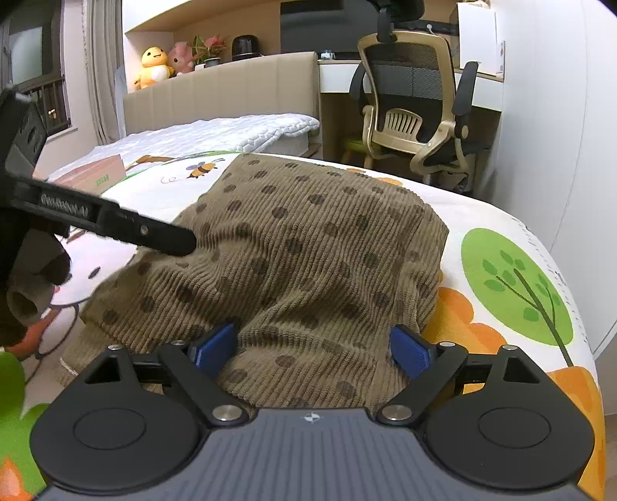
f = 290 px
Question: Which sits in front relative to the camera, the beige office chair at [417, 108] or pixel [265, 226]?
Answer: pixel [265, 226]

Question: Identify whichever of pixel [158, 72] and pixel [292, 131] lies farther from the camera.
Answer: pixel [158, 72]

Question: How far into the scene is pixel [249, 82], counting from the camera? Give it in inches. Number only.
Answer: 50.6

Question: Which is the more distant of pixel [360, 266] and pixel [388, 136]?
Answer: pixel [388, 136]

Question: How far back from the lens is pixel [334, 378]? Give it in inches. Number only.
Answer: 4.6

Question: Distance of pixel [360, 266] relative to the beige office chair at [417, 108]? Give it in inches. Number only.
Answer: 47.8

